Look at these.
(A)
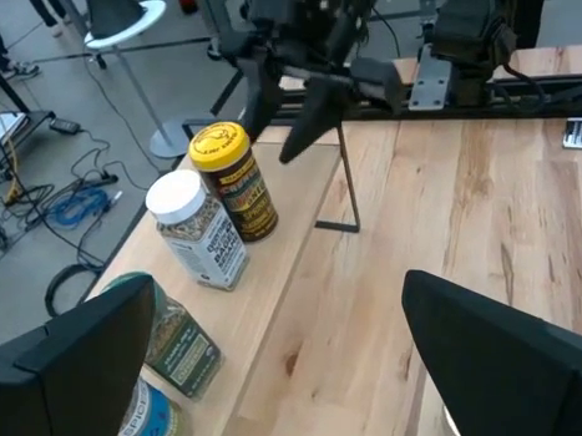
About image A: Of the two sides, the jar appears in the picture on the left.
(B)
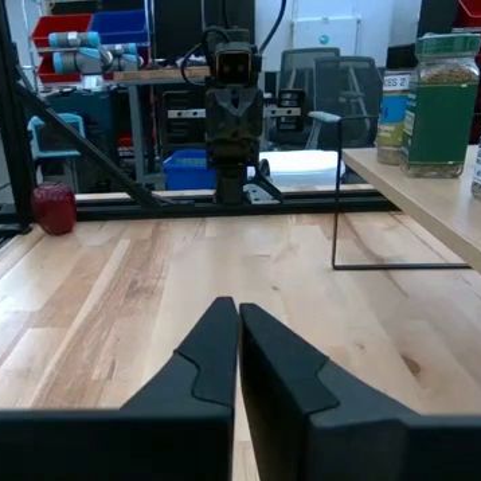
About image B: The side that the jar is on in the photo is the right.
